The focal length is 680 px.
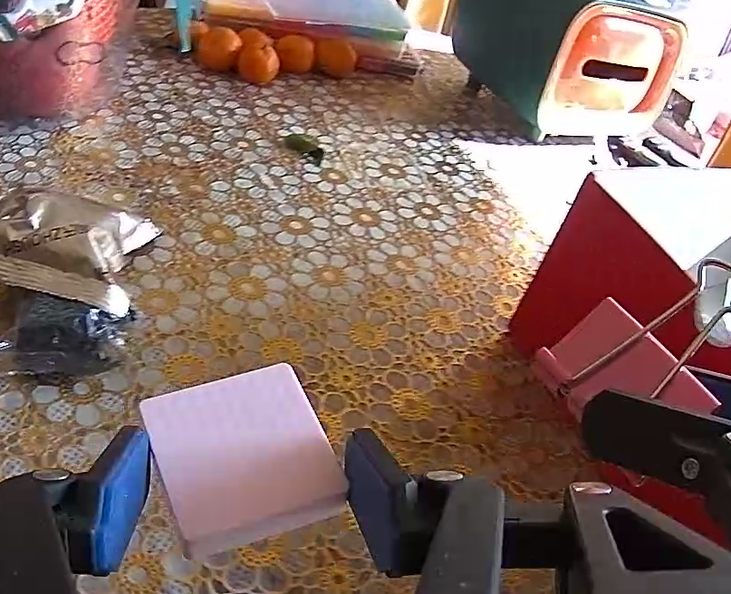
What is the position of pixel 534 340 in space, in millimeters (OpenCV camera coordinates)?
(92, 23, 360)

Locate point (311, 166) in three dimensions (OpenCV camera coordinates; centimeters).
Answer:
(-3.6, -8.8, 45.2)

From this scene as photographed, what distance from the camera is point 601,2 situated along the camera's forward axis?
0.48m

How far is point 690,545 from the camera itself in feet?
0.26

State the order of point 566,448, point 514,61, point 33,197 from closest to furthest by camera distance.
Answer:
point 33,197
point 566,448
point 514,61

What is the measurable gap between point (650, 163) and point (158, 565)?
0.55 meters

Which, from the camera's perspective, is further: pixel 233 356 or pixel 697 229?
pixel 697 229

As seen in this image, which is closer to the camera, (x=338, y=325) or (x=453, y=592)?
(x=453, y=592)

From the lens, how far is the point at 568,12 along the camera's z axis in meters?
0.48

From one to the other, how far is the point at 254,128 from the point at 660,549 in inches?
17.15

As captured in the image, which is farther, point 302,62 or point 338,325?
point 302,62

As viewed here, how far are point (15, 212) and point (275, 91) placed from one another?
28.0cm

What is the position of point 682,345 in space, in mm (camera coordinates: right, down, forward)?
(139, 21, 273)

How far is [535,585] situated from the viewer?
26.4 centimetres

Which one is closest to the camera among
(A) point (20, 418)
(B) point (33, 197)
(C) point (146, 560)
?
(C) point (146, 560)

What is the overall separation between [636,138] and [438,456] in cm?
46.6

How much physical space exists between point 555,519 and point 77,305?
0.23 meters

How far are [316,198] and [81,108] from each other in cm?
17.8

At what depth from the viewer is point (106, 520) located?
0.10 metres

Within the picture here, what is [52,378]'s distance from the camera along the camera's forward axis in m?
0.27

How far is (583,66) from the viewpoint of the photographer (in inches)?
20.72

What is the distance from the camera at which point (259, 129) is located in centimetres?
47.4

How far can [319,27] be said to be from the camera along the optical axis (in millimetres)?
553
